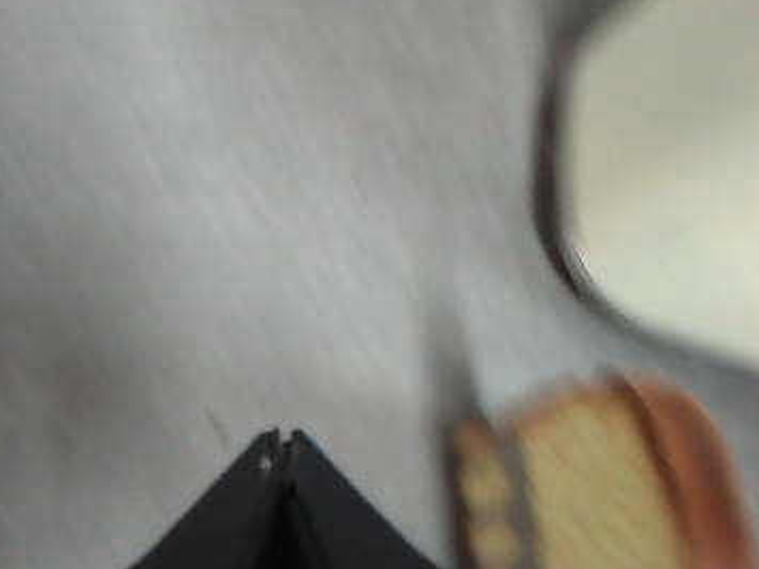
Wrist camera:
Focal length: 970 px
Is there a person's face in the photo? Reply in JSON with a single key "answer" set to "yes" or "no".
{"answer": "no"}
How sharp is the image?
Very blurry, with motion streaks
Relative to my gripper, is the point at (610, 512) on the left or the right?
right
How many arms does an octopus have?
Eight
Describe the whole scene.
A dark, pointed gripper reaches in from the bottom edge over a pale grey surface. At the upper right is part of a rounded, cream-coloured object with a dark edge, and at the lower right is an orange-brown object with yellowish parts. Both objects are cut off by the edge of the photo.
